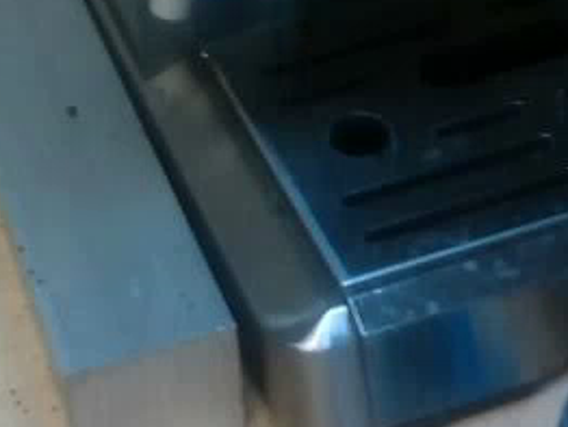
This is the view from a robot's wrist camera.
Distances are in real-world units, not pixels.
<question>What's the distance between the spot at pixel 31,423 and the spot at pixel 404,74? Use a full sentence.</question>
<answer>Measured point to point, the spot at pixel 31,423 and the spot at pixel 404,74 are 15.9 cm apart.</answer>
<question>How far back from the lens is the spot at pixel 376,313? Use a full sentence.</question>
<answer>In camera coordinates, the spot at pixel 376,313 has a depth of 35.6 cm.</answer>
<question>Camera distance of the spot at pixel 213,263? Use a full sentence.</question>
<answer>The z-distance from the camera to the spot at pixel 213,263 is 38.1 cm.</answer>
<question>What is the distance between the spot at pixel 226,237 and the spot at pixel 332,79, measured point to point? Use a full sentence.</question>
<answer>Going straight from the spot at pixel 226,237 to the spot at pixel 332,79 covers 7.0 cm.</answer>
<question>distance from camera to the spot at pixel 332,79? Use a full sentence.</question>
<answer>The spot at pixel 332,79 lies at roughly 41.9 cm from the camera.</answer>
